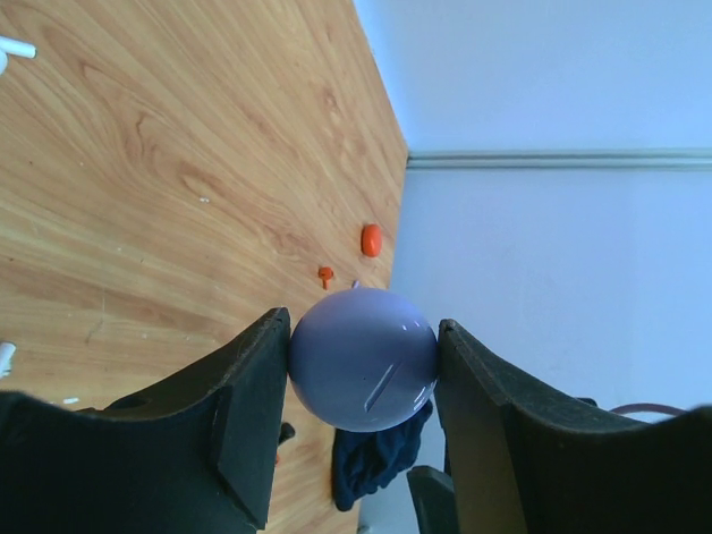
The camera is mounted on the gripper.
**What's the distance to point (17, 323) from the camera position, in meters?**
0.20 m.

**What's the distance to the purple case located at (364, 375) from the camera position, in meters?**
0.14 m.

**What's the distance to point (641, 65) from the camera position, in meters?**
0.62 m.

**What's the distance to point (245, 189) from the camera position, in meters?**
0.37 m.

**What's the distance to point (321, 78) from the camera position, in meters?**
0.49 m.

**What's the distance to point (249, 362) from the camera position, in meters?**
0.10 m.

